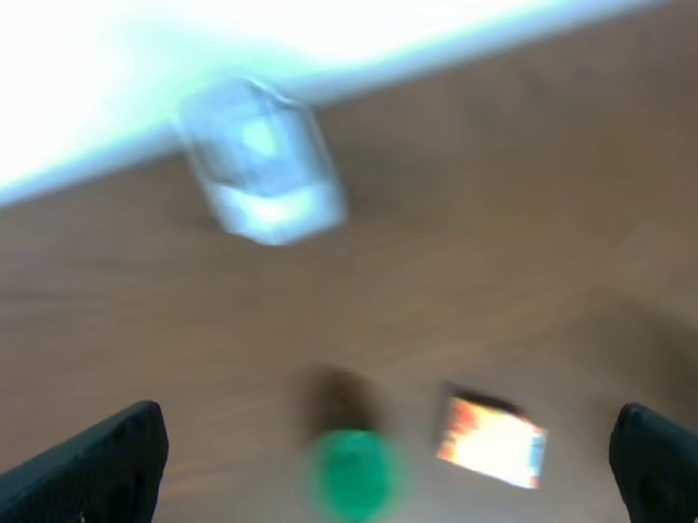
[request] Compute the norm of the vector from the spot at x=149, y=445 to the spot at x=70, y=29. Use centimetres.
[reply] approx 40.3 centimetres
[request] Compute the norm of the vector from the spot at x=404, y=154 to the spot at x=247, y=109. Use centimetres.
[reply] approx 18.6 centimetres
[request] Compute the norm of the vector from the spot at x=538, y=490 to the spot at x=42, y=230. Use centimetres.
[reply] approx 58.0 centimetres
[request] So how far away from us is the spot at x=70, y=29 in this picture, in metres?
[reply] Roughly 0.383 metres.
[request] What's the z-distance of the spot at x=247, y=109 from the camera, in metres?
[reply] It's 0.530 metres away.
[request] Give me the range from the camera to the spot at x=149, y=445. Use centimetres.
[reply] 9.4 centimetres, roughly.
